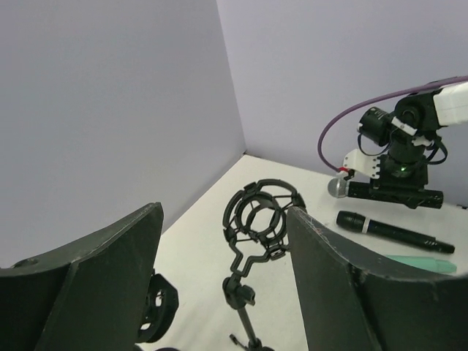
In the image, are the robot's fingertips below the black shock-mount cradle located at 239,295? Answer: No
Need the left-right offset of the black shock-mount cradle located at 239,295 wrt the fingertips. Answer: Right: 12 millimeters
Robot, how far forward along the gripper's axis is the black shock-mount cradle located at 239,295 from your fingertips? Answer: 12 millimeters
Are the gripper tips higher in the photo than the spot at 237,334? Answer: Yes
